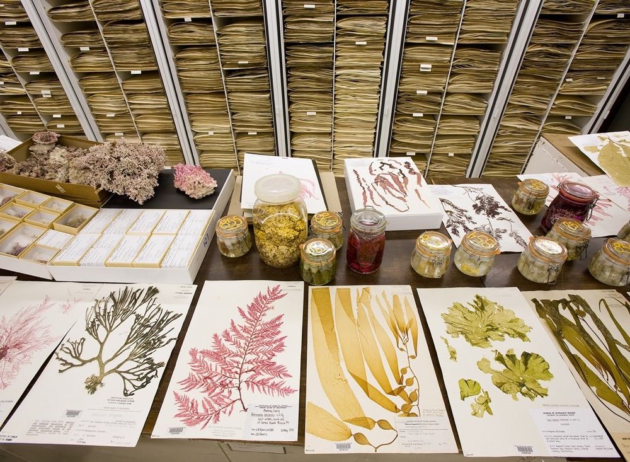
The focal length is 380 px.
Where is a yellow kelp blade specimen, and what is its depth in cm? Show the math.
Pixel: (332, 360)
Edge pixels: (312, 290), (353, 423)
Span in the image = √((353 − 312)² + (423 − 290)²) = 139 px
Real span ≈ 31.6 cm
Distance = focal length × real span / span in the image = 380 × 31.6 / 139 = 86.4 cm
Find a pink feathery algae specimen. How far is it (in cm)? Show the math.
Pixel: (236, 365)
Edge pixels: (187, 425), (285, 293)
Span in the image = √((285 − 187)² + (425 − 293)²) = 164 px
Real span ≈ 36.9 cm
Distance = focal length × real span / span in the image = 380 × 36.9 / 164 = 85.5 cm
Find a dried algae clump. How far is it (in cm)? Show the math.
Pixel: (484, 323)
Edge pixels: (441, 317), (531, 329)
Span in the image = √((531 − 441)² + (329 − 317)²) = 91 px
Real span ≈ 22.0 cm
Distance = focal length × real span / span in the image = 380 × 22.0 / 91 = 91.9 cm
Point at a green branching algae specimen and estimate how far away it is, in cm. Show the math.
Pixel: (121, 348)
Edge pixels: (85, 381), (158, 304)
Span in the image = √((158 − 85)² + (381 − 304)²) = 106 px
Real span ≈ 25.4 cm
Distance = focal length × real span / span in the image = 380 × 25.4 / 106 = 91.1 cm
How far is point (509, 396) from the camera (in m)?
0.805
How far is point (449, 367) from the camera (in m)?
0.850
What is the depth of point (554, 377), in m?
0.833
